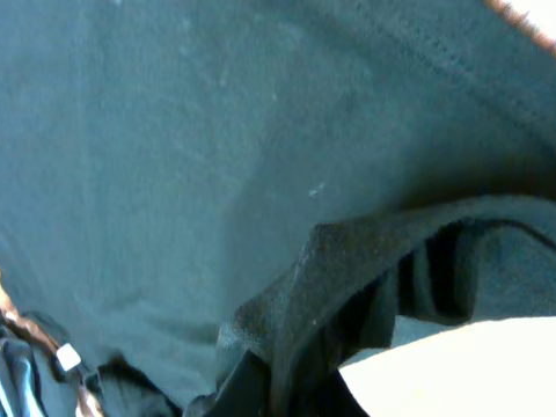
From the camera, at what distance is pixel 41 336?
0.586m

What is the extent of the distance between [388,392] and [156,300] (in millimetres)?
172

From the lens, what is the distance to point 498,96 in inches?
3.98

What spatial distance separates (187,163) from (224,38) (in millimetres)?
69

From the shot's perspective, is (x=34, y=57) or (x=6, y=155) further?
(x=6, y=155)

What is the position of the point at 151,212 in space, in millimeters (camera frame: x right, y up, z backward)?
(-78, -2, -233)

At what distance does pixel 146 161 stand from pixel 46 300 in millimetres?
329

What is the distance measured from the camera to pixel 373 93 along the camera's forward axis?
12.0 cm

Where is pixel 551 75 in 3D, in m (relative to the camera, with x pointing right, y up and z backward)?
(0.069, 0.034, -0.092)

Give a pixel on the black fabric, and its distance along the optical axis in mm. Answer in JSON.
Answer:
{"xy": [209, 151], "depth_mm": 178}

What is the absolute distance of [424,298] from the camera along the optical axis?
131 millimetres

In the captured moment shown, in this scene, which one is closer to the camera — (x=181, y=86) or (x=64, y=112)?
(x=181, y=86)

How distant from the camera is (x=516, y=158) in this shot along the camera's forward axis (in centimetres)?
10.6

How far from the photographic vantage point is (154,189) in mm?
220

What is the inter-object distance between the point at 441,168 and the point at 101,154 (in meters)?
0.203

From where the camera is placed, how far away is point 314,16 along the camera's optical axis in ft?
0.393

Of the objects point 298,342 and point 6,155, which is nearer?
point 298,342

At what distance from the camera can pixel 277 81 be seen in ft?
0.450
